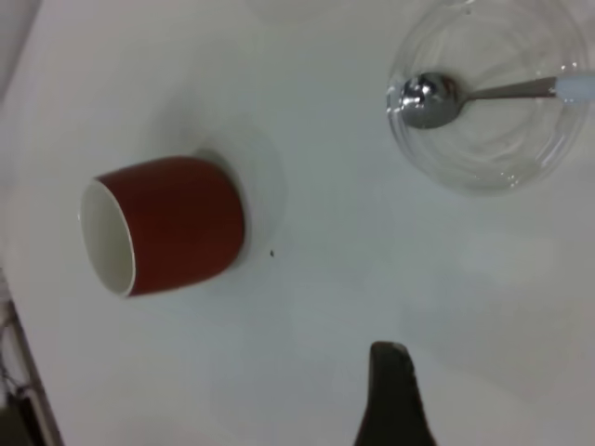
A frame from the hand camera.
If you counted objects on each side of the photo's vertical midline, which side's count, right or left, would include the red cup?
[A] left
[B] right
A

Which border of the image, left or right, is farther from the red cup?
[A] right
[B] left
A

